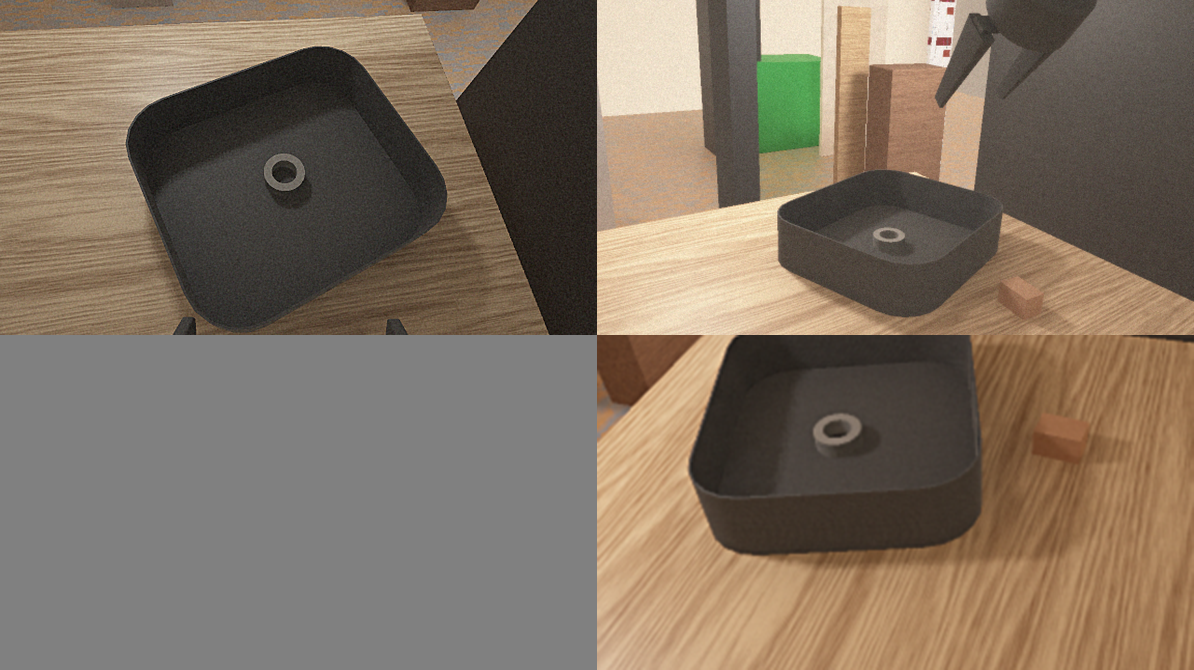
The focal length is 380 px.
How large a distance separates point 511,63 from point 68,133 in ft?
2.616

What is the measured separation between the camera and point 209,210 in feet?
1.527

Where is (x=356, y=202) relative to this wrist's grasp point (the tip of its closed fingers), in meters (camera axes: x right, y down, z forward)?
(0.078, -0.023, 0.332)

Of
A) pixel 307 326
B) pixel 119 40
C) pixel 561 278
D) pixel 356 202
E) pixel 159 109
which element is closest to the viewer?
pixel 307 326

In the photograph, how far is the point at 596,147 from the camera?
0.607 meters

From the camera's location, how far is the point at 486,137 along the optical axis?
86.8cm

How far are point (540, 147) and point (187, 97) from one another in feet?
2.121

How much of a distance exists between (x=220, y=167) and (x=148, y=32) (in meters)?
0.259

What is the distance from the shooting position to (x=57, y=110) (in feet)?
1.660

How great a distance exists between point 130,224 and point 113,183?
0.197ft

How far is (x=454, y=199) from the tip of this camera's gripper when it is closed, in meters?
0.412

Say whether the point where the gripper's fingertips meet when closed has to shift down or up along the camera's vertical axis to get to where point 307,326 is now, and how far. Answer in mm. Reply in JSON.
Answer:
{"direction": "down", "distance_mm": 110}

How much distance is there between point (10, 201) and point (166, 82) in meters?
0.242

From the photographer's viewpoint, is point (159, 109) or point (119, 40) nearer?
point (159, 109)

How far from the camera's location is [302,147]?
517 millimetres

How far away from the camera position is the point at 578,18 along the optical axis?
0.616 metres

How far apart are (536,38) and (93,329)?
83.0 cm

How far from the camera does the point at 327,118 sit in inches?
21.31

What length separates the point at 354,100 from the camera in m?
0.548

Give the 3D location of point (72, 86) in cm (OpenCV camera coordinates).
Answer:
(-31.1, -11.3, 52.5)

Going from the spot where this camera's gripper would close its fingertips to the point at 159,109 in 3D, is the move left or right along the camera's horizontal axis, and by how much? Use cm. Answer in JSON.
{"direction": "left", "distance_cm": 16.2}

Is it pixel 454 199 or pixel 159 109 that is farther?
pixel 454 199

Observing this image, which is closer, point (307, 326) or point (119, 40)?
point (307, 326)

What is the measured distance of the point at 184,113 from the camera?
0.484 meters

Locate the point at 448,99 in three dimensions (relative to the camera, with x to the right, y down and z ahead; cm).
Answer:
(23.1, -10.4, 58.2)

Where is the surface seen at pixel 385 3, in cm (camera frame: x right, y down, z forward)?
(40.2, -75.9, 175.1)

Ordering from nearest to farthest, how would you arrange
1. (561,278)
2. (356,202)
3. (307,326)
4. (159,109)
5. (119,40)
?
(307,326) < (159,109) < (356,202) < (119,40) < (561,278)
